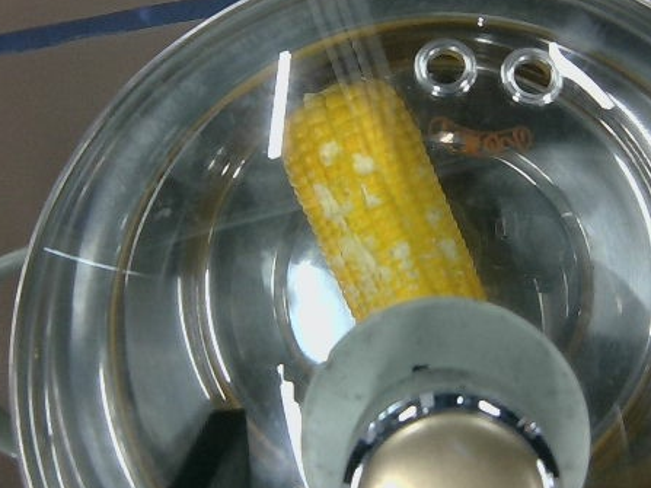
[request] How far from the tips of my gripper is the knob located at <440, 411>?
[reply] 26mm.
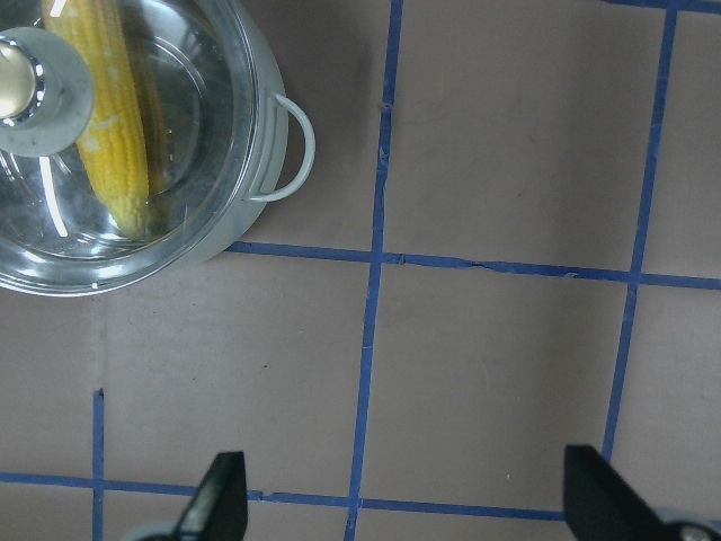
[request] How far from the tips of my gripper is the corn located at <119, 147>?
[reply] 312mm.
